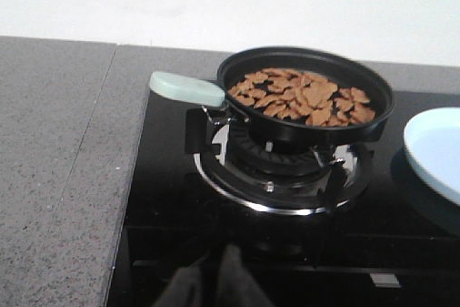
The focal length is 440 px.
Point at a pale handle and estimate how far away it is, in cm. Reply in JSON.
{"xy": [174, 86], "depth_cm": 33.0}
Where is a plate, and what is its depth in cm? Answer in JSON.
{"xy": [456, 145], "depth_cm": 49.5}
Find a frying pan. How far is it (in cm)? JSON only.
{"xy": [343, 71], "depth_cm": 46.7}
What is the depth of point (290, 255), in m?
0.369
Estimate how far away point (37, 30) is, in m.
0.648
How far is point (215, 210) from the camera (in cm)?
40.4
